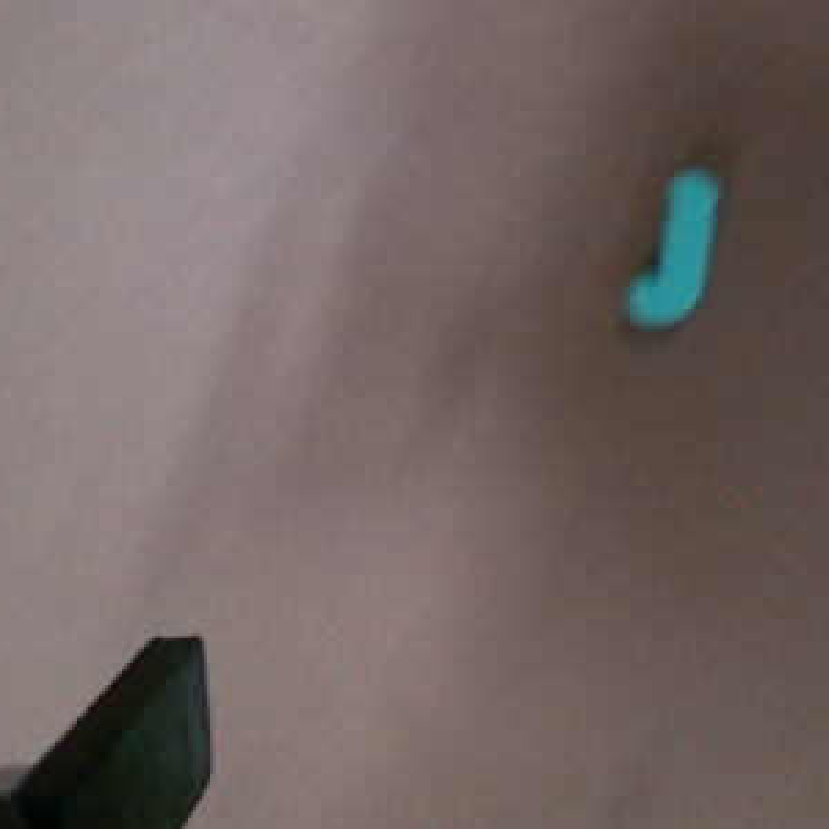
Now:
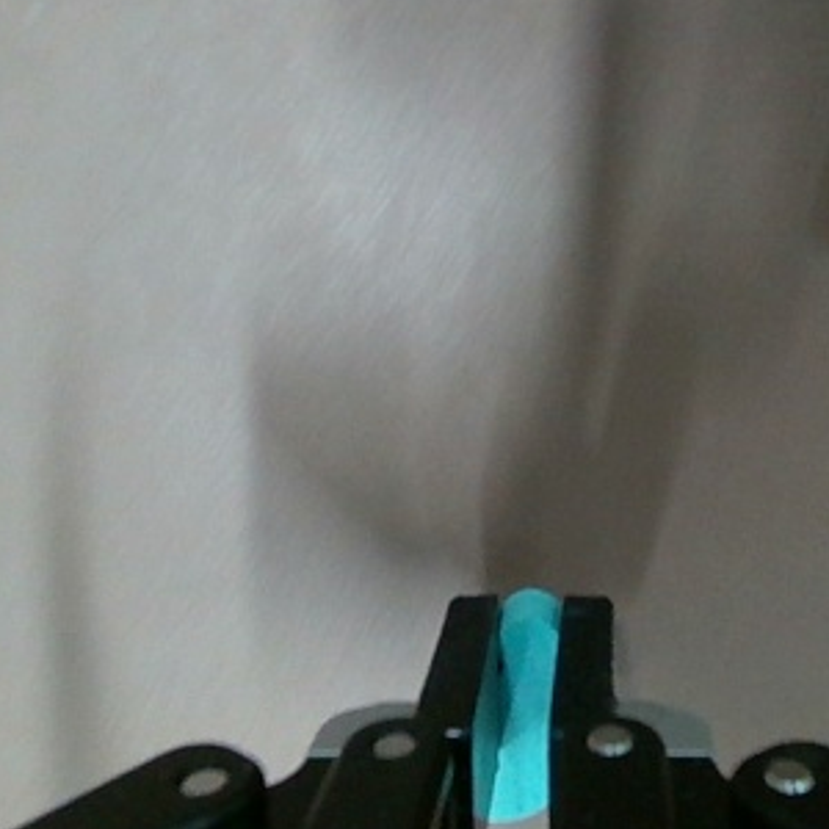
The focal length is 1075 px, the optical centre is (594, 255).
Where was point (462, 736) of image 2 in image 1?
on the gripper
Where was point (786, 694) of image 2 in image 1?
[759, 317]
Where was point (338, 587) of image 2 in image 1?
[490, 145]
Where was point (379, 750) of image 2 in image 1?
on the gripper
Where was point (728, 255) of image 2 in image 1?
[824, 2]
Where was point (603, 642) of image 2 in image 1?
on the gripper
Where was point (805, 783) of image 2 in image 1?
on the gripper
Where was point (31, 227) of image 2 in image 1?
out of view
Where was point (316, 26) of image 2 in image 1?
out of view
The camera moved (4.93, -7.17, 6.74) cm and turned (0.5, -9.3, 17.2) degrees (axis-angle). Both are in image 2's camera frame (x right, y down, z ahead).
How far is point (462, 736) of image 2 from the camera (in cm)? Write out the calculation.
In image 1: it moves with the camera, so can't triangulate
Depth by eye: about 12.5 cm
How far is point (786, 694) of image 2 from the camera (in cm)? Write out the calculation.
In image 1: (759, 317)
Lens distortion: small
Corrected for the turn = (759, 317) rotated by (-0.5, 9.3, -17.2) degrees = (954, 249)
Shift in y = 249 - 694 = -445 px
Pixels from centre = 249 - 255 = -6 px
Depth = (focal length * move down - pixels from centre * move ahead) / shift = (1075 * (-7.17) - (-6) * 6.74) / (-445) = (-7707.75 - (-40.44)) / (-445) = -7667.31 / (-445) = 17.2 cm
